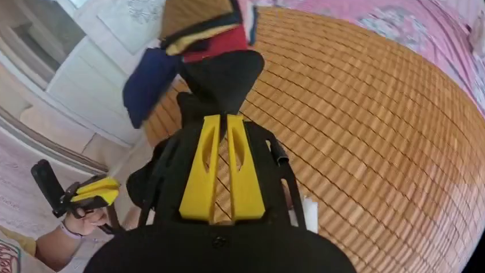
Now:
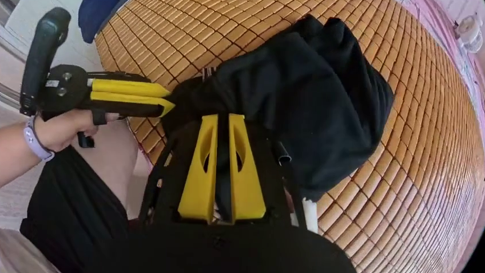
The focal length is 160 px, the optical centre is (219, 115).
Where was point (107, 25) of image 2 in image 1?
[152, 112]
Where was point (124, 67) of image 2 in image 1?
hidden
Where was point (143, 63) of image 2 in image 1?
hidden
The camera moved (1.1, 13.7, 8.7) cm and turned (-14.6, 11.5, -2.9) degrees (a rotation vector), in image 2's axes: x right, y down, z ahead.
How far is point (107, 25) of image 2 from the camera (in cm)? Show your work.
In image 1: (152, 112)
Lens distortion: too large to triangulate
Depth by eye ≈ 40.5 cm
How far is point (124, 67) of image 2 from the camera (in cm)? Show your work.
In image 1: hidden, so can't triangulate
Depth by eye ≈ 30.4 cm
